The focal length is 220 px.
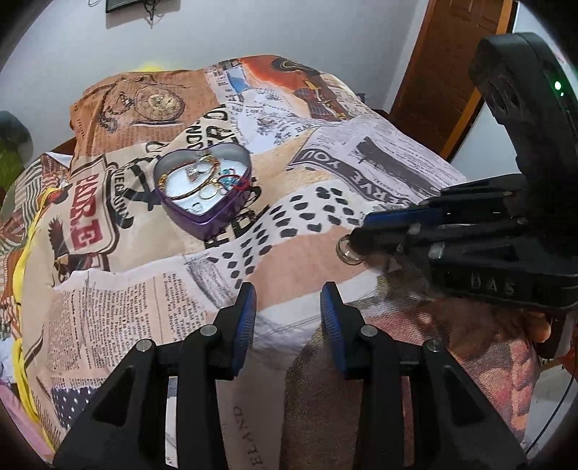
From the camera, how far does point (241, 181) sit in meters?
0.192

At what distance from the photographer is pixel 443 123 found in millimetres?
1334

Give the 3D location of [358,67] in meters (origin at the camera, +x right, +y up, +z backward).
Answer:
(0.557, 1.347, -1.377)

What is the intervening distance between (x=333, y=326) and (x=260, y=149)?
0.765ft

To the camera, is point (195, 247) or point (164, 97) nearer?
point (195, 247)

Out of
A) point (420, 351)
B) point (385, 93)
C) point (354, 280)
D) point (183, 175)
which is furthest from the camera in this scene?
point (385, 93)

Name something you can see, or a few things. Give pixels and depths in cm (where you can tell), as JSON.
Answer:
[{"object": "wooden door", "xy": [452, 72]}, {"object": "silver ring", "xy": [349, 253]}, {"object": "purple heart-shaped tin", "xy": [202, 217], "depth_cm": 16.9}]

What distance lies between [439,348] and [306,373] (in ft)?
0.205

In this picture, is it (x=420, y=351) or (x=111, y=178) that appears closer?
(x=420, y=351)

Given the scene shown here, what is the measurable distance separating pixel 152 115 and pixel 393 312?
1.727 ft

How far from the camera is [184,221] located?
6.95 inches

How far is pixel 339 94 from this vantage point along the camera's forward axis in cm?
50.2

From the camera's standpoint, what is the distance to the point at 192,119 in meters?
0.412

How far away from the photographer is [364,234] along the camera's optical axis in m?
0.134

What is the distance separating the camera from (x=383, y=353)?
0.209 ft

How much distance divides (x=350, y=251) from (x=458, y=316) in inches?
3.42

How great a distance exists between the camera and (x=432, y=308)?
11.1 centimetres

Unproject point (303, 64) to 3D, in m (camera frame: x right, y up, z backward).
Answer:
(0.095, 1.167, -1.211)
